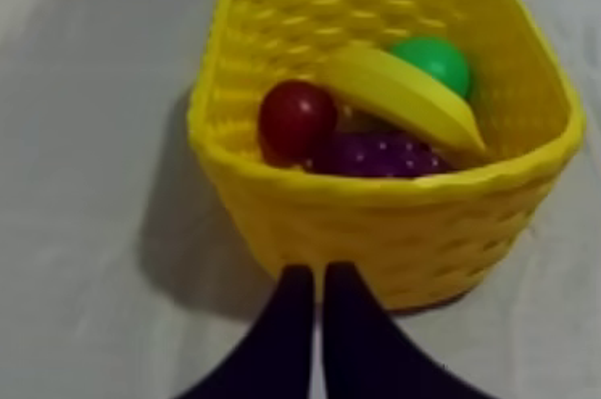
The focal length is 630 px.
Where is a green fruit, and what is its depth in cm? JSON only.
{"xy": [431, 63], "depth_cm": 39.7}
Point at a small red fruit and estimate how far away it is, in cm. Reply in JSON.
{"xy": [295, 116], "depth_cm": 40.2}
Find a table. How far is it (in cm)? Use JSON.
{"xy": [4, 242], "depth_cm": 38.0}
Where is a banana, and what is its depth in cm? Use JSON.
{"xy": [405, 95], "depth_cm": 37.0}
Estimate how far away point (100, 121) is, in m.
0.477
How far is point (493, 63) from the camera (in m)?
0.382
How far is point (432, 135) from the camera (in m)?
0.368
